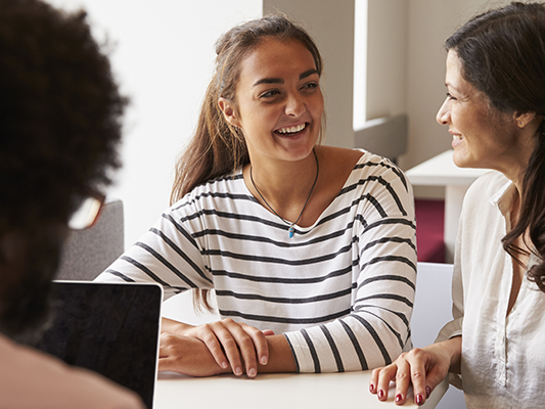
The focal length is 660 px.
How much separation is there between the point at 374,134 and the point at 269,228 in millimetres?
3384

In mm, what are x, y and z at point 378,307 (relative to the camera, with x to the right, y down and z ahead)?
(181, 175, 1123)

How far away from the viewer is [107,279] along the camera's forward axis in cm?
127

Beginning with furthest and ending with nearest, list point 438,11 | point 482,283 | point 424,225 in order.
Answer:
point 438,11, point 424,225, point 482,283

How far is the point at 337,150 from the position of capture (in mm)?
1434

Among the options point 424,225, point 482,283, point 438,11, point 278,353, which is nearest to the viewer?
point 278,353

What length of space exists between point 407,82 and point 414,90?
10 cm

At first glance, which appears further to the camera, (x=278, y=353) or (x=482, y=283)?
(x=482, y=283)

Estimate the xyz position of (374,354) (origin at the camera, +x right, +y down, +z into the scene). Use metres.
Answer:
(0.16, 0.24, 1.06)

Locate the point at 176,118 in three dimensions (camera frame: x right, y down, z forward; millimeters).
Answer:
(-350, -315, 2425)

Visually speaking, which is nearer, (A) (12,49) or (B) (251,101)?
(A) (12,49)

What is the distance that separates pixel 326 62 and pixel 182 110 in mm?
692

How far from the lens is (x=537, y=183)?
112 centimetres

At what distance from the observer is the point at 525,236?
3.95ft

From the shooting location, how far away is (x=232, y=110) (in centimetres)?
142

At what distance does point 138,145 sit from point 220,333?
157 cm

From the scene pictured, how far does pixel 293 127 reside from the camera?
1.33 metres

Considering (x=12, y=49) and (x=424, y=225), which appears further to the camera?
(x=424, y=225)

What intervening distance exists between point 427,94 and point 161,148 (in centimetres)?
368

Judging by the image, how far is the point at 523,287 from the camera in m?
1.15

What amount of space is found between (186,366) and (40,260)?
71 cm

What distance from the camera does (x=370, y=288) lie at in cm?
115

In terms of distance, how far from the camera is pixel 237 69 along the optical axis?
4.53ft
